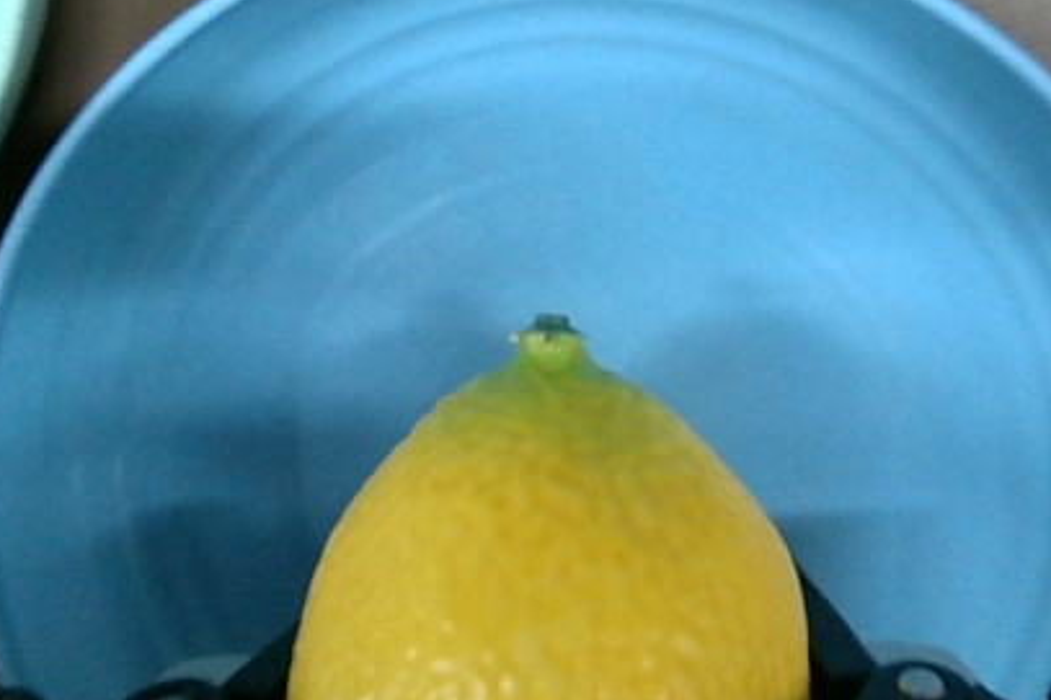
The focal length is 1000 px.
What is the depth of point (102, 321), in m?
0.160
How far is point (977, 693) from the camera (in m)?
0.108
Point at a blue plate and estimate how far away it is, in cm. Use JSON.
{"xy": [675, 122], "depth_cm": 15.5}
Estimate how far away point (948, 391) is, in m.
0.157
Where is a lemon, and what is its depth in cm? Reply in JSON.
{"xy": [553, 618], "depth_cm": 9.6}
